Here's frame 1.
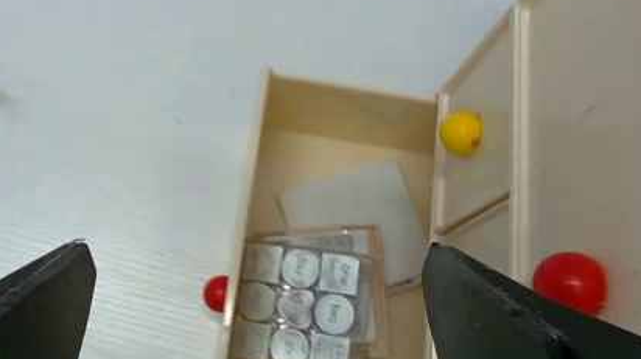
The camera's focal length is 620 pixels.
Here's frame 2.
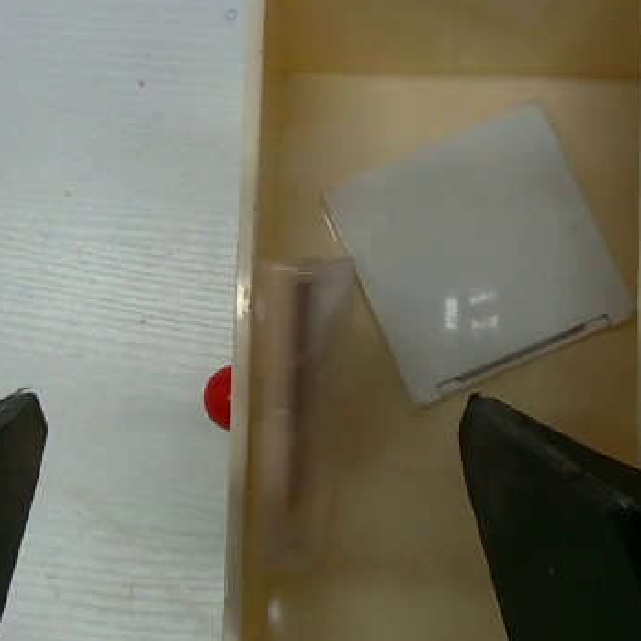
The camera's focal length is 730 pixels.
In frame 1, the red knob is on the right.
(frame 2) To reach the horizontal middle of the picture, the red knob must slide right.
